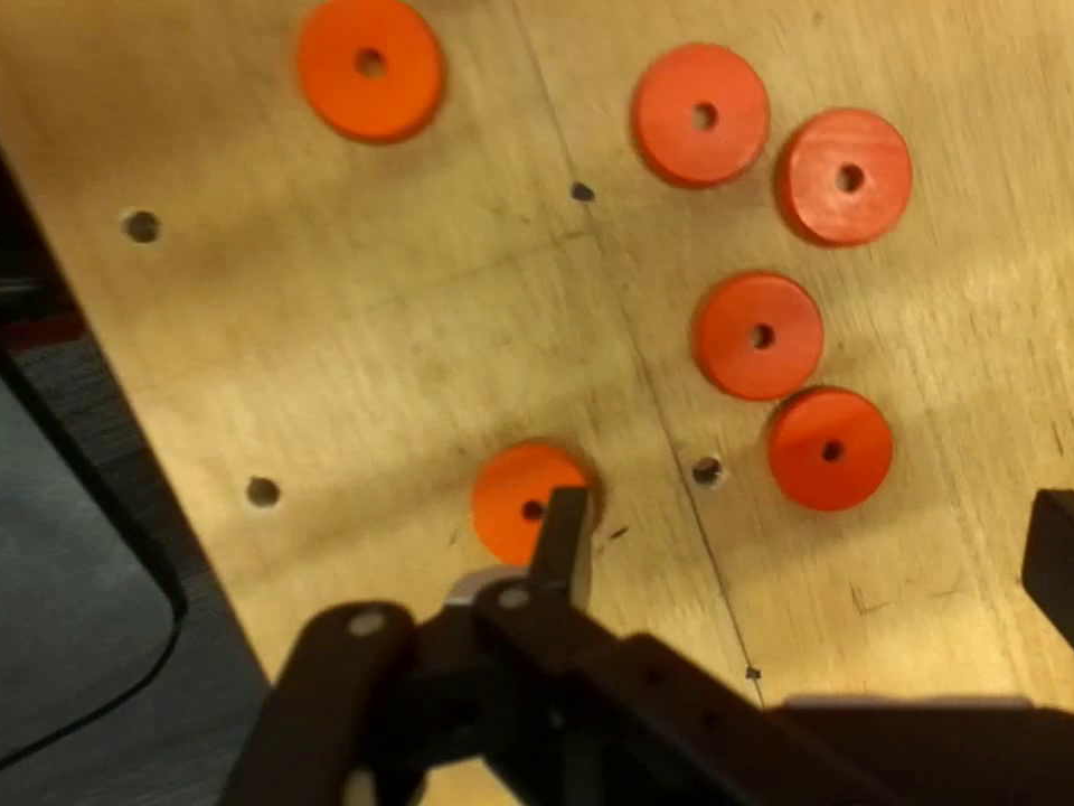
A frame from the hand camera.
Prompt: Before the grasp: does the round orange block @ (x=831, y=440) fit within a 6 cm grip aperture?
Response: Yes

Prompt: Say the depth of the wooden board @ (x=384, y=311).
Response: 22.7 cm

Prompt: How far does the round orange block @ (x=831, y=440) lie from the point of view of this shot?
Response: 24.0 cm

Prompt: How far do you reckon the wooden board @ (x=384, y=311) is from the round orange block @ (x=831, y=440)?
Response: 13.2 cm

